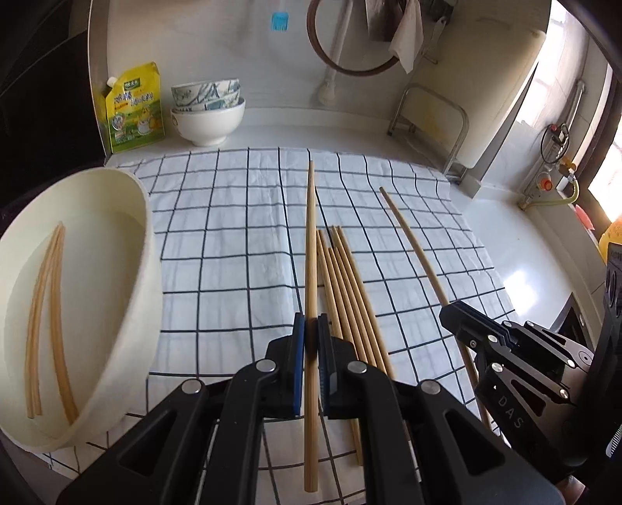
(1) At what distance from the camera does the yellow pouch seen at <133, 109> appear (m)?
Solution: 0.296
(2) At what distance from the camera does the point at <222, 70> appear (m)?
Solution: 0.328
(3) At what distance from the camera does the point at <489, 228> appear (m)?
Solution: 0.367
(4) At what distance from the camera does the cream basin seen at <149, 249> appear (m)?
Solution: 0.128
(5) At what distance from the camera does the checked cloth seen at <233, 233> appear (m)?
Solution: 0.248
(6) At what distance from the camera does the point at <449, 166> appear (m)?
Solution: 0.395
